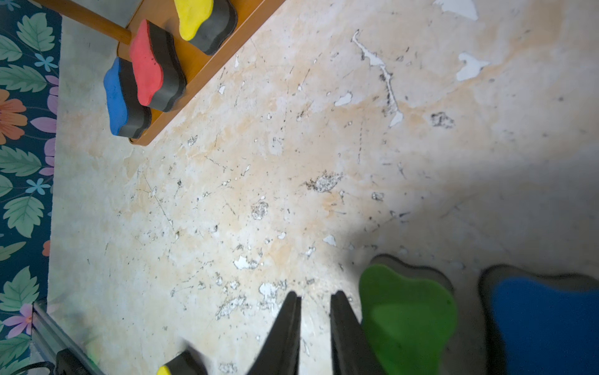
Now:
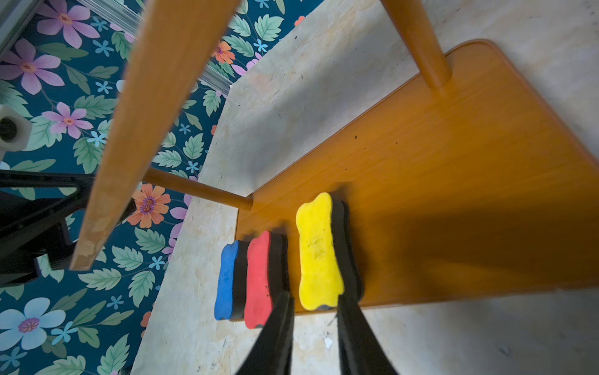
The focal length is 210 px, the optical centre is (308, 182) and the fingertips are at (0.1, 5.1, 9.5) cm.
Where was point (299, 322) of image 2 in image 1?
[198, 97]
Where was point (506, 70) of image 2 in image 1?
out of view
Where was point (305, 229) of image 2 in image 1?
out of view
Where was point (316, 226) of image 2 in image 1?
out of view
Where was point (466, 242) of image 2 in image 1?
out of view
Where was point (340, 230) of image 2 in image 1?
out of view
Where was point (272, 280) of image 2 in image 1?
[158, 54]
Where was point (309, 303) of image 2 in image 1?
[188, 32]
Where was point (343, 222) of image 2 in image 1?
out of view
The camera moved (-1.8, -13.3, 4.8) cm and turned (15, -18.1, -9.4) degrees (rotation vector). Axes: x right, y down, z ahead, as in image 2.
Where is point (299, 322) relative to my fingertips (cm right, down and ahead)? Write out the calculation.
Match in image 1: (198, 97)
Lens distortion: small, but non-square pixels can throw off triangulation
Estimated depth: about 16.9 cm
Right of the camera: about -0.7 cm
Down from the camera: about 10.5 cm
Offset = (right, down, depth) - fingertips = (-0.7, 10.5, 16.9) - (0.1, 5.1, 9.5) = (-0.8, 5.4, 7.4) cm
Would the fingertips close on that exact spot? no
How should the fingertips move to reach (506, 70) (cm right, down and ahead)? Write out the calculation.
Match in image 1: out of view, so can't triangulate
Estimated depth: about 11.6 cm
Right of the camera: about 11.0 cm
Down from the camera: about -5.8 cm
Offset = (right, down, depth) - fingertips = (11.0, -5.8, 11.6) - (0.1, 5.1, 9.5) = (10.9, -10.9, 2.1) cm
Would the fingertips close on that exact spot? no
